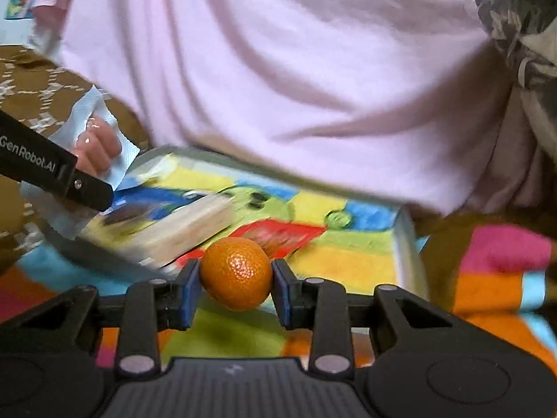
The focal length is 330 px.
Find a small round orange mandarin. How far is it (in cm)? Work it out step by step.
Location: (236, 267)
Opposite edges: (236, 237), (236, 310)
Apparent span = 310 - 237 = 73 px
True span ≈ 3.0 cm
Depth = focal length × true span / apparent span = 330 × 3.0 / 73 = 13.6 cm
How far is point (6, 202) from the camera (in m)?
0.29
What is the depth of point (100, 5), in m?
0.48
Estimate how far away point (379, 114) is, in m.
0.41
